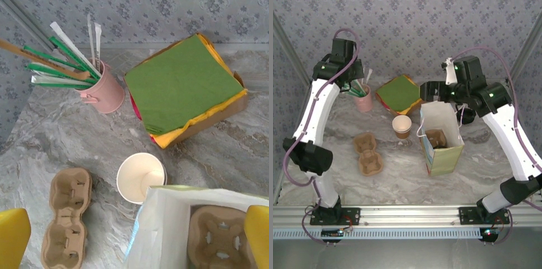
nearest to tool tip (the cup carrier at (216, 236) vs the paper bag at (159, 224)) = the paper bag
